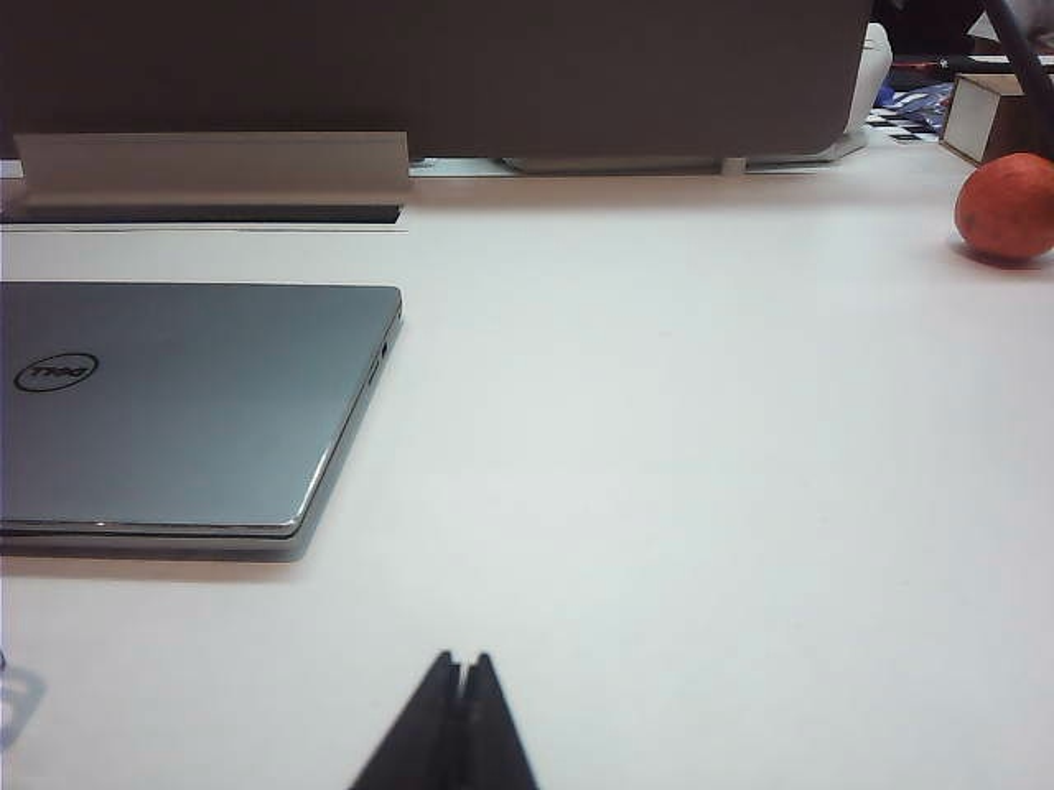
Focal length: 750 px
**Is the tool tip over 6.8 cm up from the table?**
Yes

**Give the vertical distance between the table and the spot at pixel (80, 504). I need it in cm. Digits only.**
2.0

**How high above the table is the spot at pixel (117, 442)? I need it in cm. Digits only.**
2.0

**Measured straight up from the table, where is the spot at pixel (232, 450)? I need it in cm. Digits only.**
2.1

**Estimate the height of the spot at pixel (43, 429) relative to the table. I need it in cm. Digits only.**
2.1

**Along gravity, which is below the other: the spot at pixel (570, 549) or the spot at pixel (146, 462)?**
spot at pixel (570, 549)

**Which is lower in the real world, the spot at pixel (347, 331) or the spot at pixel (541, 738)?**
spot at pixel (541, 738)

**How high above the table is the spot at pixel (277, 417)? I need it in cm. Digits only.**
2.1

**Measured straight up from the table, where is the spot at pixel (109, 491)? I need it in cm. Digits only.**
2.0

